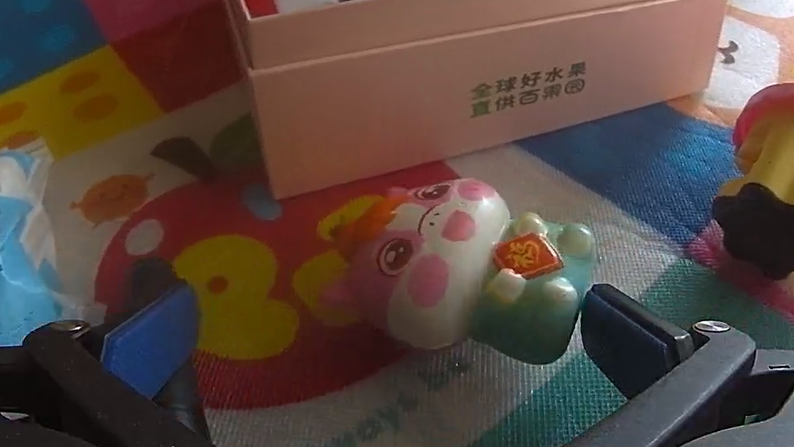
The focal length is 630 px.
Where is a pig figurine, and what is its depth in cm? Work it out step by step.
Position in the image: (443, 267)
Edges: (428, 348), (489, 186)
Size in the image = √((489 − 428)² + (348 − 186)²) = 173 px
True size ≈ 4.2 cm
Depth = focal length × true size / size in the image = 630 × 4.2 / 173 = 15.3 cm
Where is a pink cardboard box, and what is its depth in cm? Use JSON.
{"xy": [359, 89], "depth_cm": 20.1}
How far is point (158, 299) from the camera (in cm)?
11.8
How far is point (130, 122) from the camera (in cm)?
26.5
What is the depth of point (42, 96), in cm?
29.2
